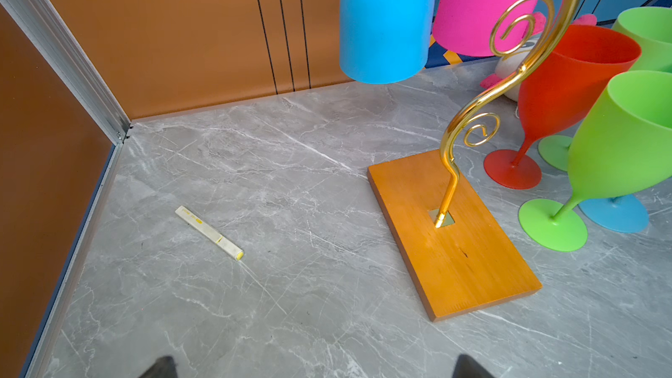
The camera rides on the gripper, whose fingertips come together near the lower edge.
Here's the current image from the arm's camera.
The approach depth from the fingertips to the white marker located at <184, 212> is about 311 millimetres.
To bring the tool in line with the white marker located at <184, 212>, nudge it left.
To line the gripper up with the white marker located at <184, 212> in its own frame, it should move 189 millimetres left and 101 millimetres down.
